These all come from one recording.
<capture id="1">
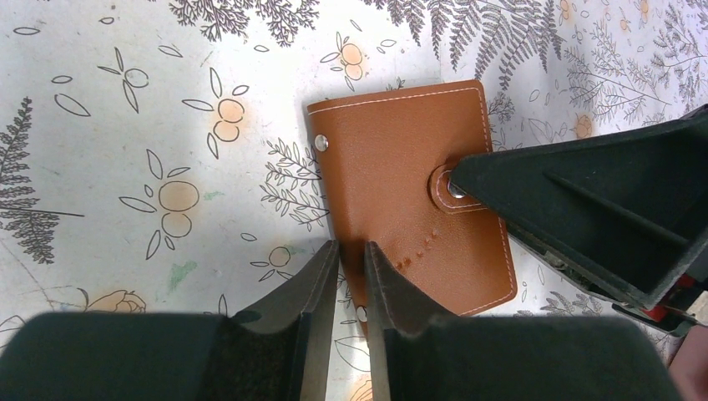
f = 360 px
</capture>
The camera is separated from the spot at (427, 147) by 155 mm.
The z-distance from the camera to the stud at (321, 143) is 143 mm.
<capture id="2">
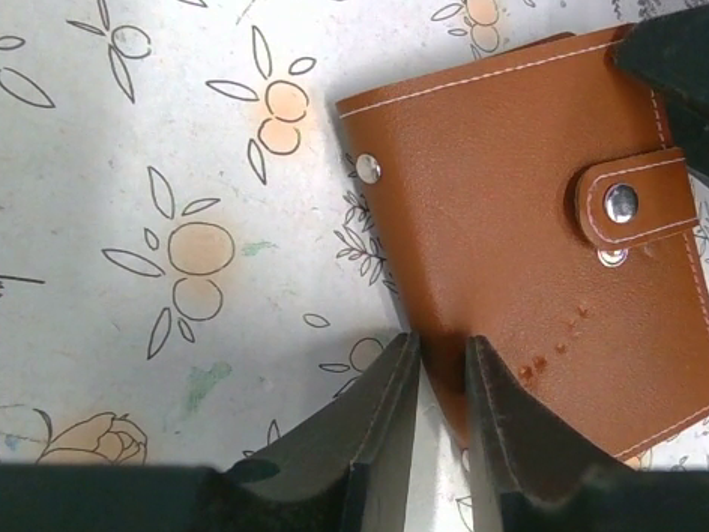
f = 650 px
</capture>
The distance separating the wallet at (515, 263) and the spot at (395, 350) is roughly 36 mm.
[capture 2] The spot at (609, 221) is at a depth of 148 mm.
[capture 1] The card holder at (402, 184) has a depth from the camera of 152 mm.
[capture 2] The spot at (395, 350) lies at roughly 133 mm from the camera.
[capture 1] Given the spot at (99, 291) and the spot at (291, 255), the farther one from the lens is the spot at (291, 255).
